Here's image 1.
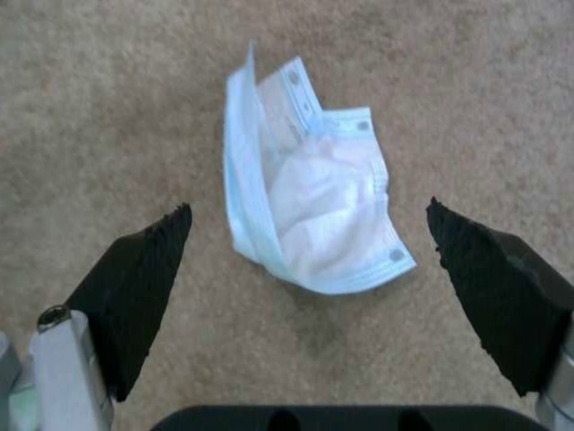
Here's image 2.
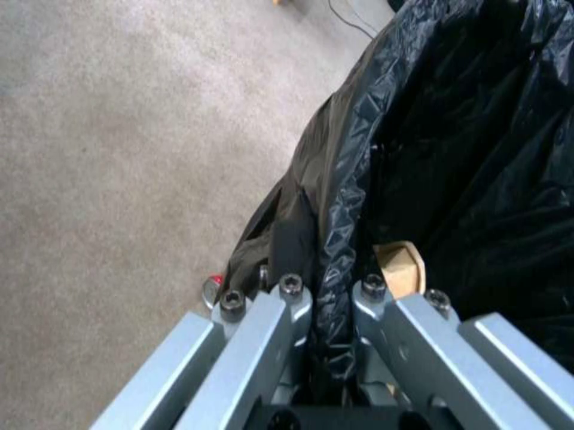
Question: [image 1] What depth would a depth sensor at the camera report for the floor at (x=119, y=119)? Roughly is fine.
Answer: Approximately 0.19 metres.

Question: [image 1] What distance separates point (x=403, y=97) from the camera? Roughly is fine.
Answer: 0.19 metres, roughly.

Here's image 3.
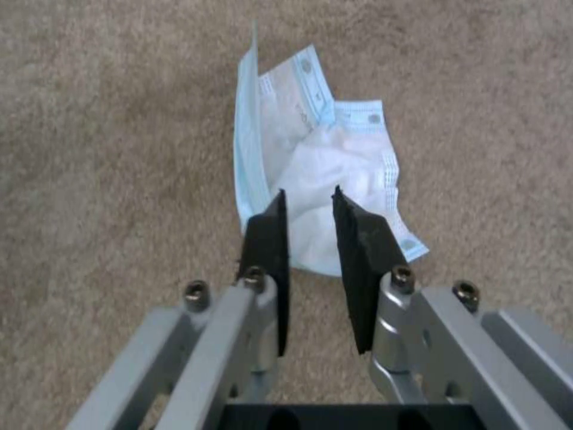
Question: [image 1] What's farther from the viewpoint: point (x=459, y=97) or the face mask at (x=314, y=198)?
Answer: The more distant is point (x=459, y=97).

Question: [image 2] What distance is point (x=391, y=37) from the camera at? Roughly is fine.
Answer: Somewhere near 0.12 metres.

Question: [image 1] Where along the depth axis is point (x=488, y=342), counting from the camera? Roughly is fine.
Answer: That's 0.09 metres.

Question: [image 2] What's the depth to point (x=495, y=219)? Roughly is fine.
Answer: Somewhere near 0.21 metres.

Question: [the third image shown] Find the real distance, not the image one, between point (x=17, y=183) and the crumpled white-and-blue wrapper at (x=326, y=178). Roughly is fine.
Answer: Roughly 0.18 metres in a straight line.

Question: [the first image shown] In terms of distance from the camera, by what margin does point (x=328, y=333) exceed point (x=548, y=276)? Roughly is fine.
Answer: Roughly 0.07 metres farther from the camera.

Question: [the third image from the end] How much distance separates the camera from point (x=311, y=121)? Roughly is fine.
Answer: About 0.18 metres from the camera.

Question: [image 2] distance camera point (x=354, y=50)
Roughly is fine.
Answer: I'd say 1.80 metres.

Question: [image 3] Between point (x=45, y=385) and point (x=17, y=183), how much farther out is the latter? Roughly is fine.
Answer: That's about 0.04 metres.

